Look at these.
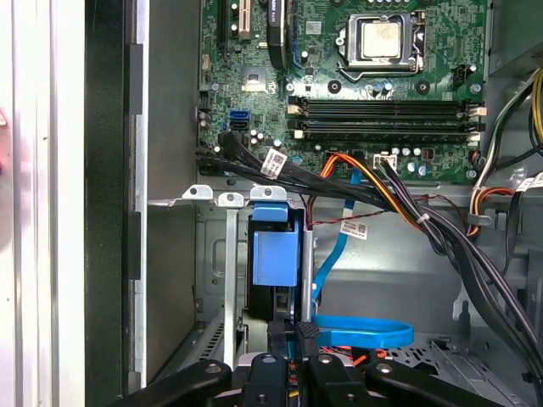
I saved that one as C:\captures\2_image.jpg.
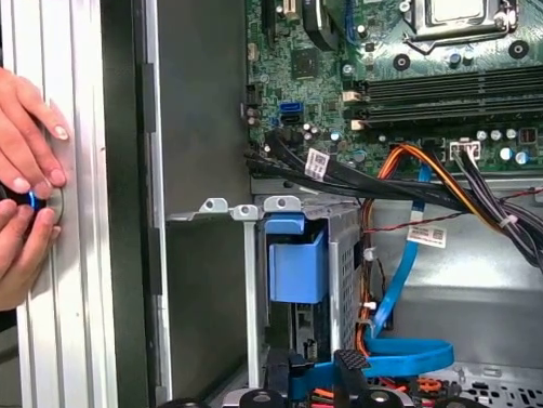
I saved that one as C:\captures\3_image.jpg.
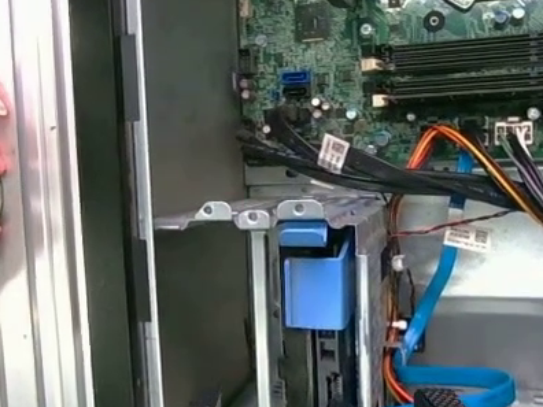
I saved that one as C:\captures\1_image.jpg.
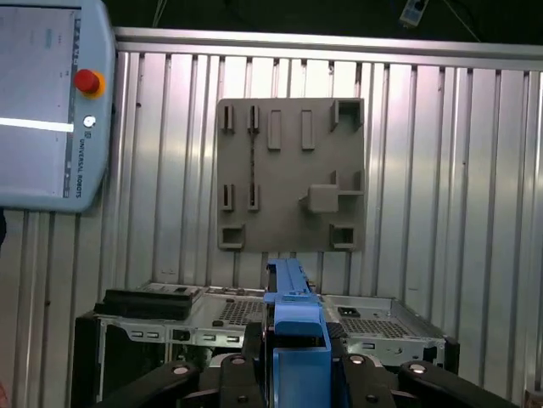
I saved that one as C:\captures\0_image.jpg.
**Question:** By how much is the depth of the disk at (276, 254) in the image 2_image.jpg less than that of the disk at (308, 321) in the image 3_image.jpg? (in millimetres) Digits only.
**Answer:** 37

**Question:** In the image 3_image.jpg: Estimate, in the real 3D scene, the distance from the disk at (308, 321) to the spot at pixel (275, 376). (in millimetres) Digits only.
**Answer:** 65

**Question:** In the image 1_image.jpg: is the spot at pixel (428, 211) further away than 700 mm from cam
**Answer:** no

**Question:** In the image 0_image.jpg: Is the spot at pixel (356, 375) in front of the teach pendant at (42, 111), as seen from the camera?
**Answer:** yes

